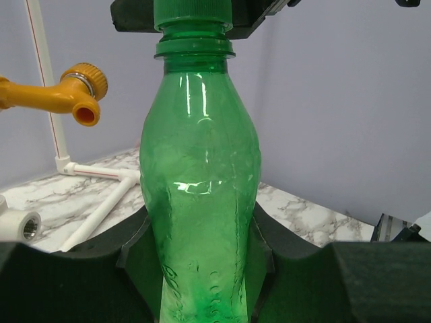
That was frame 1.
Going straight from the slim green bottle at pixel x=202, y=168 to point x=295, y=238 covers 0.038 m.
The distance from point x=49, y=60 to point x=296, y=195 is 0.699 m.
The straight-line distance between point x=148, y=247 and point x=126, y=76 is 0.803 m.
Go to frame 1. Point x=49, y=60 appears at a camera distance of 0.579 m.
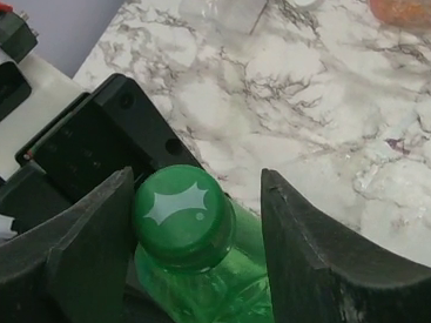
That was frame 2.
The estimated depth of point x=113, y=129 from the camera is 0.226 m.
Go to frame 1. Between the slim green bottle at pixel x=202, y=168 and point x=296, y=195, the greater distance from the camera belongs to point x=296, y=195.
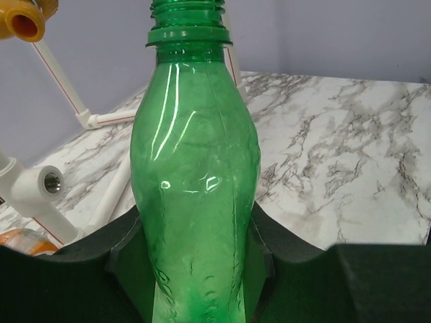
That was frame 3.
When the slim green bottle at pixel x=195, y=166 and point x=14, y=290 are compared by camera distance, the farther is the slim green bottle at pixel x=195, y=166.
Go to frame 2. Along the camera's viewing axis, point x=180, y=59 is 0.660 m out.
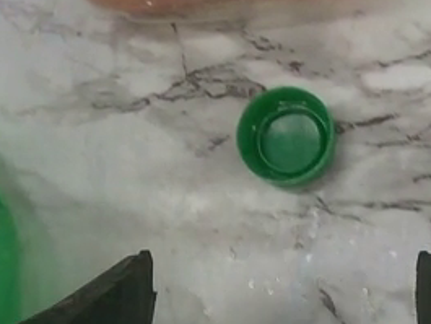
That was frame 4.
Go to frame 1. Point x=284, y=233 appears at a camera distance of 0.091 m.
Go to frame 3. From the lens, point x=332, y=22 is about 0.592 m away.
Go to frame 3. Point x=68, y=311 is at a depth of 0.029 m.
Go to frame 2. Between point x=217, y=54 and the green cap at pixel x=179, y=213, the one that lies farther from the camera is point x=217, y=54.
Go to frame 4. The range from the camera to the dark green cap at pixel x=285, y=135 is 0.203 m.
